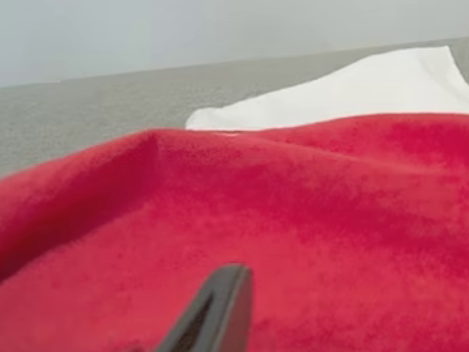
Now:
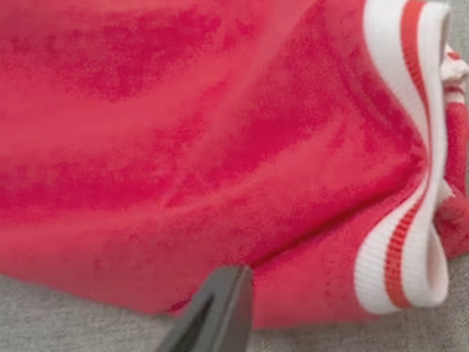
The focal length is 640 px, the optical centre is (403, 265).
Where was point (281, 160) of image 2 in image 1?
out of view
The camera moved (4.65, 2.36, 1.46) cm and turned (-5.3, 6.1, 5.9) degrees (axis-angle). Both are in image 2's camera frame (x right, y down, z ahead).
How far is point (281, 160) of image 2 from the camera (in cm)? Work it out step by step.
Same point in image 1: out of view, so can't triangulate
Estimated depth ≈ 14.0 cm
